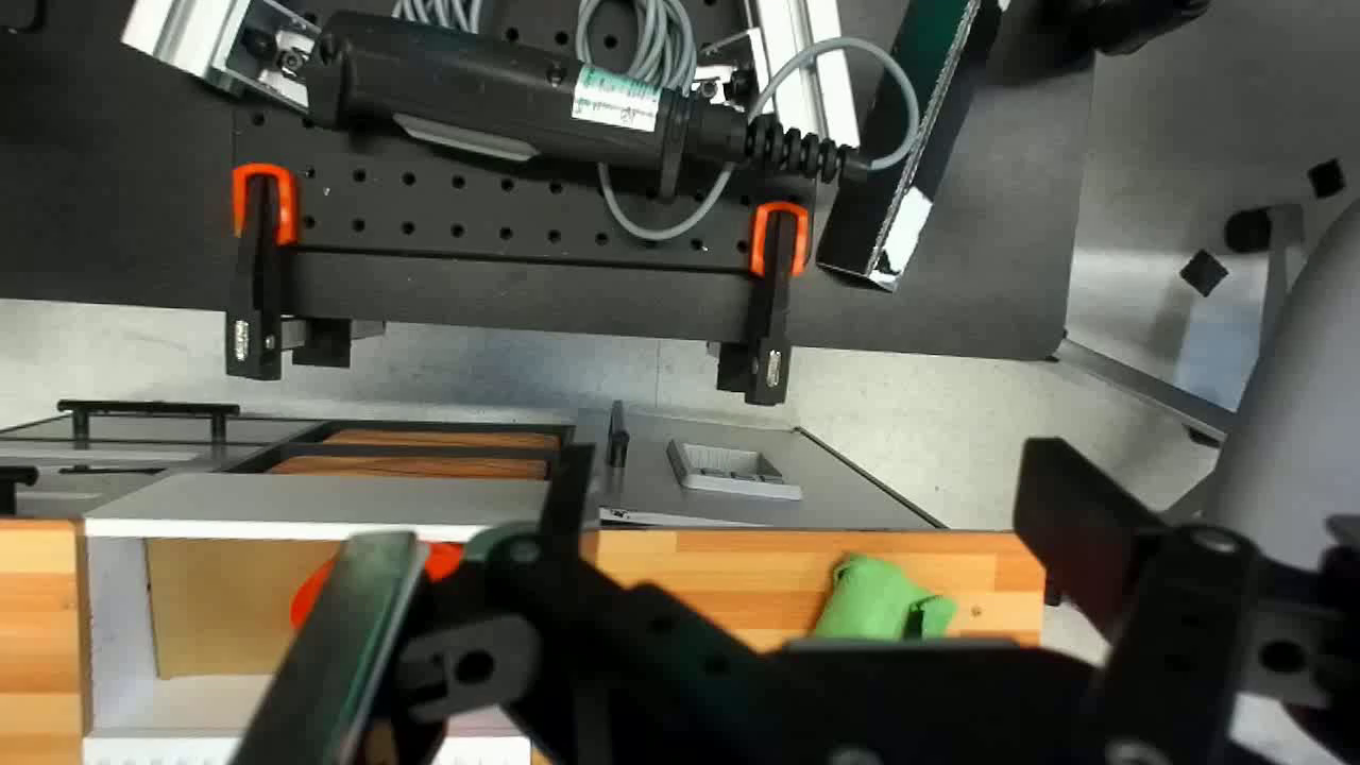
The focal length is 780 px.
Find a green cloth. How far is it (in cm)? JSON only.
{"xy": [880, 607], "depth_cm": 60.2}
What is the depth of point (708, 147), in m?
0.383
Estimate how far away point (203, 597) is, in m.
0.672
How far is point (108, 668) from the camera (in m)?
0.619
